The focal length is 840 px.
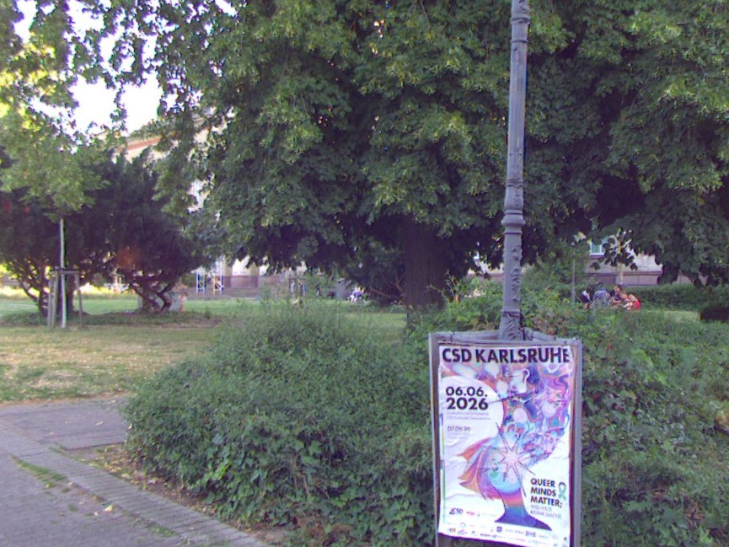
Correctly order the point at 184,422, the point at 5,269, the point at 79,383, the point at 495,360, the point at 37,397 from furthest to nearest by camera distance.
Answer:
the point at 5,269 → the point at 79,383 → the point at 37,397 → the point at 184,422 → the point at 495,360

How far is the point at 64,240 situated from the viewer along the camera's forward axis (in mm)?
21223

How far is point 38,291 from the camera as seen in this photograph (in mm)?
22292

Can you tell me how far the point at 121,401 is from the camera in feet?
21.3

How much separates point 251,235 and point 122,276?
12.7 meters

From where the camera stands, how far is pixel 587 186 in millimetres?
11770

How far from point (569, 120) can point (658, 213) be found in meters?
1.70

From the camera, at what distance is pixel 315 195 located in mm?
12169

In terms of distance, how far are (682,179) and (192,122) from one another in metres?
8.45

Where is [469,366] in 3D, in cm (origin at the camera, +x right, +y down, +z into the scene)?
(47, 40, 375)

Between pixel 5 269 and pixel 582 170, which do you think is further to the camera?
pixel 5 269

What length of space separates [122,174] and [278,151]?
425 inches

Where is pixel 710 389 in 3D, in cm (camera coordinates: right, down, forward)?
(292, 95, 705)

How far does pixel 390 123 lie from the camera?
11259 millimetres

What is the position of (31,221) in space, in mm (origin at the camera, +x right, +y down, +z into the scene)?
(-7854, -1174, 19726)

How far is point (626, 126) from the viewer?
1032 cm

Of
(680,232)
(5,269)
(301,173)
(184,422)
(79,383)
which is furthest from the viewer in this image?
(5,269)

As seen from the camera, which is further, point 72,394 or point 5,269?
point 5,269

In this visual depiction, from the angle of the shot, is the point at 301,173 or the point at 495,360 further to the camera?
the point at 301,173

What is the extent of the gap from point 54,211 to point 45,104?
24.7 feet

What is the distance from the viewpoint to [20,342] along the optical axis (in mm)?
14379

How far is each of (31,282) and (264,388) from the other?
19.3 metres

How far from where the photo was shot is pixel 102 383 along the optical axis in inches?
398
